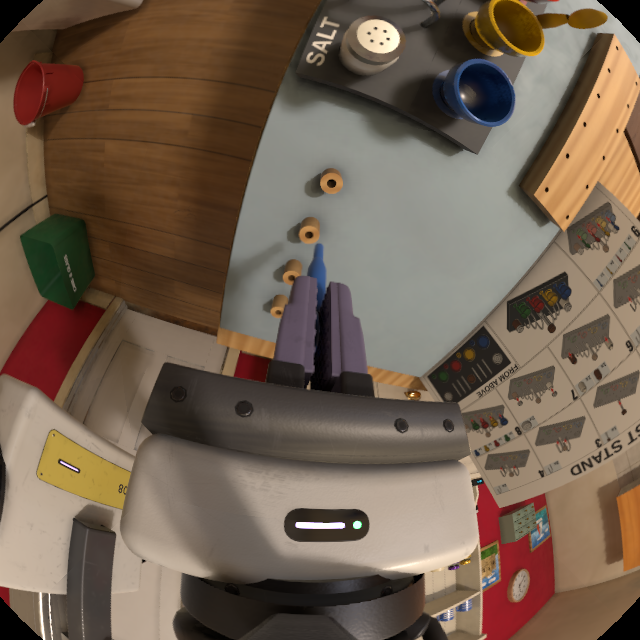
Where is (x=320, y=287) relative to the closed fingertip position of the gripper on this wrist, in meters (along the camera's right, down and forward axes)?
(0.003, -0.012, 0.009)

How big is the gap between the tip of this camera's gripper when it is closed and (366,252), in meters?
0.139

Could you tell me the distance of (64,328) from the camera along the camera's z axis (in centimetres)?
97.7

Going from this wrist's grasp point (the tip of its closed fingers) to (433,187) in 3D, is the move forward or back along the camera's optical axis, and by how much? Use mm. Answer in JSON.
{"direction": "forward", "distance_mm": 61}

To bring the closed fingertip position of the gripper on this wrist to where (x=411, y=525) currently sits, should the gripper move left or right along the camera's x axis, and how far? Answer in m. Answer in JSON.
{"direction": "right", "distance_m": 0.025}

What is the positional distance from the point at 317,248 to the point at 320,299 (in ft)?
0.180

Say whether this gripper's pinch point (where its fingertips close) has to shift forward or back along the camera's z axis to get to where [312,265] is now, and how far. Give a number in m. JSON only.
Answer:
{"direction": "forward", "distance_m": 0.024}

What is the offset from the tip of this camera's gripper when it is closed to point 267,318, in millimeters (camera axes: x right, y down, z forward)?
(-63, 4, 184)

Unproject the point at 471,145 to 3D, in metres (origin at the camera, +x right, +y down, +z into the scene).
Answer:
(0.118, -0.136, 0.141)

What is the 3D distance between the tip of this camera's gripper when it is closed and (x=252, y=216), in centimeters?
14.0

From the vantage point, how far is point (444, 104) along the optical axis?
0.399 ft

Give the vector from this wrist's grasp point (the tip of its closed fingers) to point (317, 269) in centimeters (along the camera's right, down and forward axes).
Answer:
(0.1, -2.4, 2.0)

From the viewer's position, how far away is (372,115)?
152mm

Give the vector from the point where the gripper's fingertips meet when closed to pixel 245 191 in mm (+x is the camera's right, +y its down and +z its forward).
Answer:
(-64, -109, 71)

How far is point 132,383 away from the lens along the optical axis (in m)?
1.091

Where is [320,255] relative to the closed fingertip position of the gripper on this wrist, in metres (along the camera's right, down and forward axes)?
(0.003, -0.037, 0.037)

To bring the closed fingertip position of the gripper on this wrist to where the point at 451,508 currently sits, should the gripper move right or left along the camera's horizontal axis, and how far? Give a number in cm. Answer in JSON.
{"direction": "right", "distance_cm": 3.8}

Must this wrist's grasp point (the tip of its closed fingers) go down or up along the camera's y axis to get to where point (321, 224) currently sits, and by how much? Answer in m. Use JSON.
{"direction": "up", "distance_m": 0.082}
